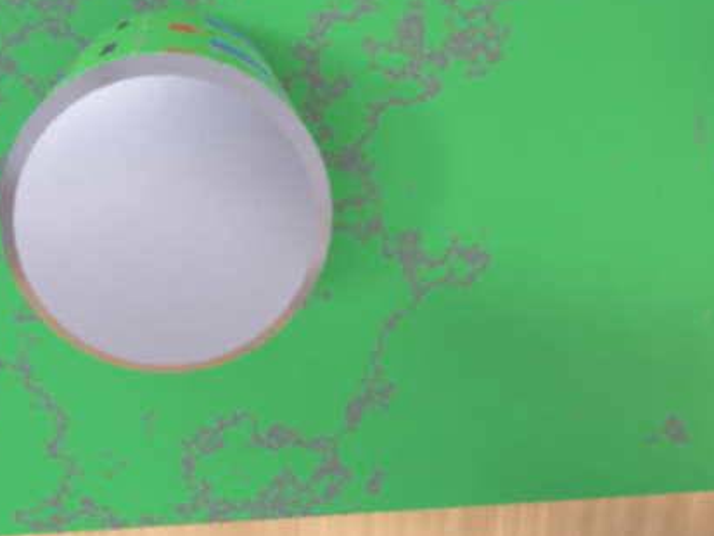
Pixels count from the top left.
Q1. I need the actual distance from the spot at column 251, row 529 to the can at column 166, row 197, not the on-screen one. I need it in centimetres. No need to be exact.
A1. 20 centimetres

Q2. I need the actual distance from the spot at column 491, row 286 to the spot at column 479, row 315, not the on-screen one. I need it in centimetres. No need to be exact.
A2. 1 centimetre

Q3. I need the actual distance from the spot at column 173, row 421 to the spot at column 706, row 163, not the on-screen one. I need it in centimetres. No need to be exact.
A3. 21 centimetres

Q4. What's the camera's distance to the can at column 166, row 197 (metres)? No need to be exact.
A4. 0.19 metres

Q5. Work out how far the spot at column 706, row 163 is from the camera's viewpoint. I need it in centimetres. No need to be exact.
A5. 34 centimetres

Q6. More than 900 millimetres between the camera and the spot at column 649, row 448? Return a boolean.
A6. False

